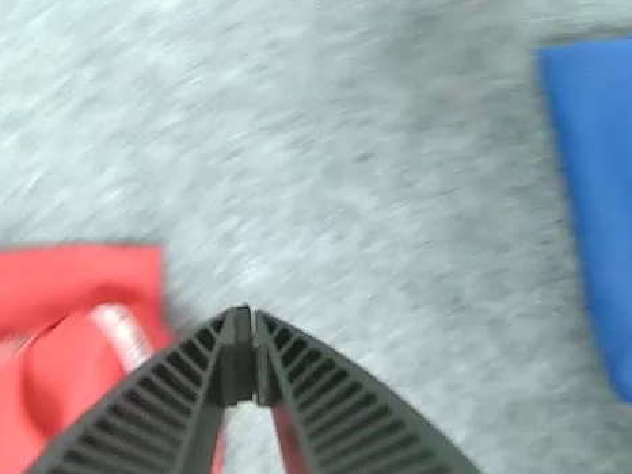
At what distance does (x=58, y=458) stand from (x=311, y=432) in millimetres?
36

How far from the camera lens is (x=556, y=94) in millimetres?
261

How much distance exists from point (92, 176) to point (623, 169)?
0.235 metres

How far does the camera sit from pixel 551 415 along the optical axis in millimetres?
263

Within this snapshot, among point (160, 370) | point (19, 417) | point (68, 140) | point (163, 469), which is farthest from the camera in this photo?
point (68, 140)

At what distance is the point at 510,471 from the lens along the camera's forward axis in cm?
26.6

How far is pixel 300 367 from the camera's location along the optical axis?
113mm

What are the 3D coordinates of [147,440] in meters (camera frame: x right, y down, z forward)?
(-0.025, 0.030, 0.091)

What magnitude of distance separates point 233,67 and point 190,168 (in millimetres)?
51

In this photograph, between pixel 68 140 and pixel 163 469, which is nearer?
pixel 163 469

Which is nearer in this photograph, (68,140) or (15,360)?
(15,360)

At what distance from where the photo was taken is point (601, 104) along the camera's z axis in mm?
259

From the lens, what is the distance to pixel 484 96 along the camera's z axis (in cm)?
26.6

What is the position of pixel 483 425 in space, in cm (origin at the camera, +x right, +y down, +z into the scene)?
(7.1, 8.0, 26.7)

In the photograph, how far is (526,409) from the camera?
0.868ft

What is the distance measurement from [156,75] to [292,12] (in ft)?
0.230

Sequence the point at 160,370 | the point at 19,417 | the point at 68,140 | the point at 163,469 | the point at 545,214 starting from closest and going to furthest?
1. the point at 163,469
2. the point at 160,370
3. the point at 19,417
4. the point at 545,214
5. the point at 68,140

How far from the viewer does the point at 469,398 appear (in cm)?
26.7

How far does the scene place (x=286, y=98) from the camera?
278mm

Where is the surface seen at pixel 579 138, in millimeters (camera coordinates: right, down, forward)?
(110, -41, 260)

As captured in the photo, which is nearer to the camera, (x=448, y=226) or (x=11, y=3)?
(x=448, y=226)

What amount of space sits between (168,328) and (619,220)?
0.199 metres

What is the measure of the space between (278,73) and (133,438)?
21.5cm
